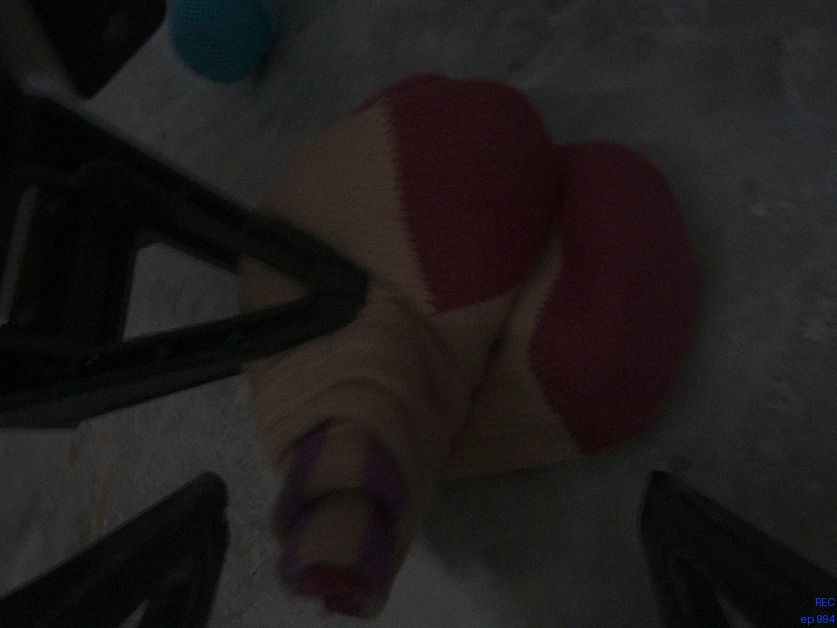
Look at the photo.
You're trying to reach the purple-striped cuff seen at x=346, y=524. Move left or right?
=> left
